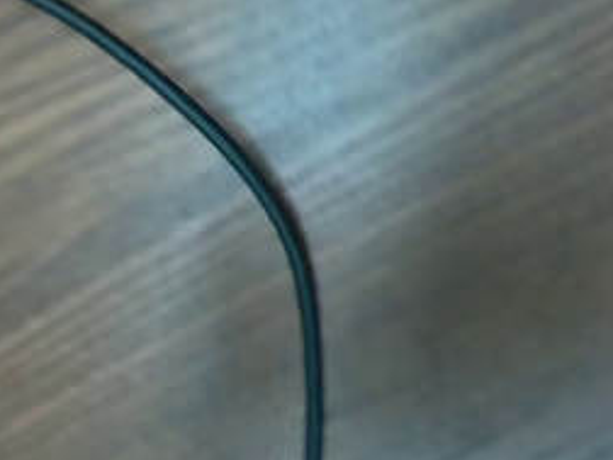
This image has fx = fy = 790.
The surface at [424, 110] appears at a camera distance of 19.5 cm.
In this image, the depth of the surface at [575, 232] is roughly 19.4 cm.
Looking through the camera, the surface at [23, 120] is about 20.7 cm away.
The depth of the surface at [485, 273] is 19.8 cm.
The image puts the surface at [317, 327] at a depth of 20.3 cm.
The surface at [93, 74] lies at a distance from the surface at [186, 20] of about 2.8 cm.
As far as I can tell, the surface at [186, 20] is 19.9 cm from the camera.
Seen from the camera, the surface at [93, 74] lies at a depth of 20.3 cm.
